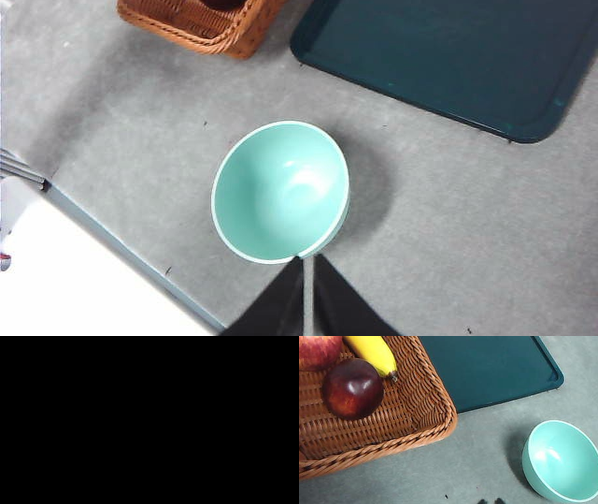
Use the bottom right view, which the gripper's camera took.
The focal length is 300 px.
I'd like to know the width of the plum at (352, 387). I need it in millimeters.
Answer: 66 mm
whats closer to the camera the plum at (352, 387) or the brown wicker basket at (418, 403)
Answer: the plum
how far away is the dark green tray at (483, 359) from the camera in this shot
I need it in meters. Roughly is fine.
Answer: 0.50 m
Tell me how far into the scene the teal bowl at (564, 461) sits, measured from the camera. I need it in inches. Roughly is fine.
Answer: 18 in
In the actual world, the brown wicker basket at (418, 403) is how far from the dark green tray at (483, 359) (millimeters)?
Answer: 171 mm
